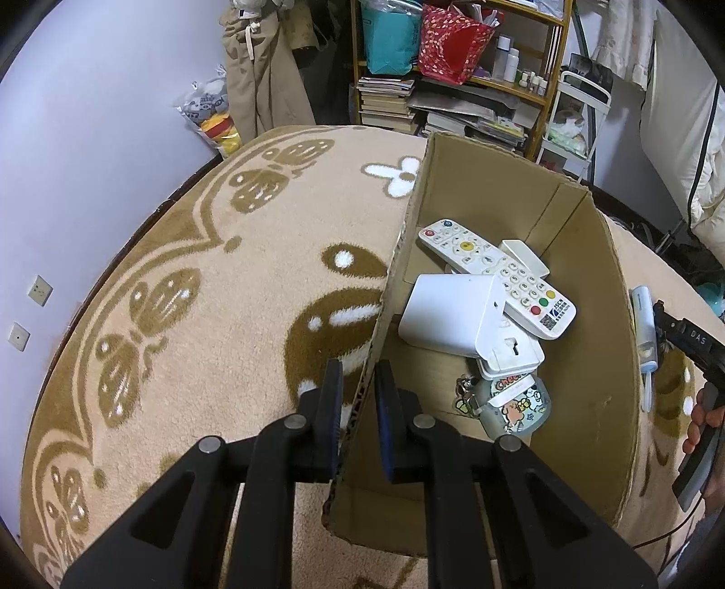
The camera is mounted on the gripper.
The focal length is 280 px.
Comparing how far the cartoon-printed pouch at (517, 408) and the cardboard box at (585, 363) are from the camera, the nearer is the cardboard box.
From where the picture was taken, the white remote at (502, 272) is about 18.8 cm away.
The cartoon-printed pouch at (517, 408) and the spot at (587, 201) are 16.7 cm apart.
